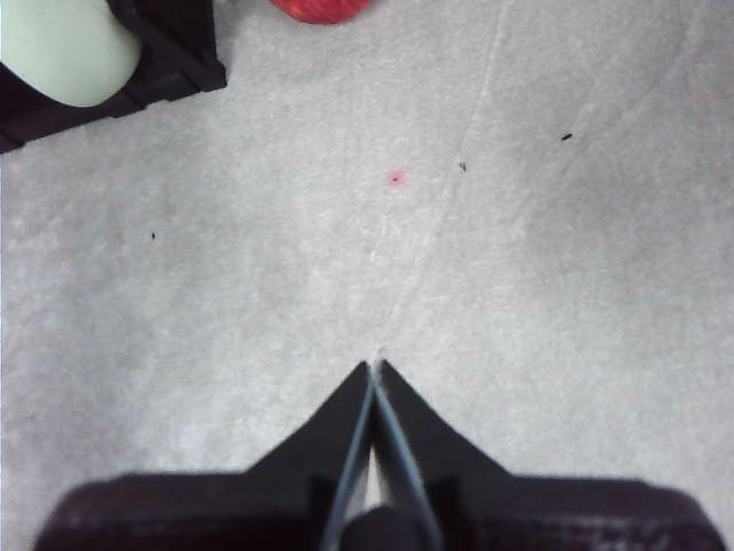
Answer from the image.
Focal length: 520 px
1. I'd like to know how much farther the spot at pixel <532, 55> is than the spot at pixel <449, 506> from where the camera is. (Unit: cm) Just the number.
21.0
2. What is the distance between the spot at pixel <449, 506> and the spot at pixel <624, 116>, measured point to point in cm? Just the number.
24.7
3. Can you measure the spot at pixel <506, 412> to the spot at pixel <38, 301> in cm? Just the number.
30.9
4. I want the depth gap: how far behind the spot at pixel <506, 412> is the spot at pixel <38, 301> in cm? Just the number.
9.3
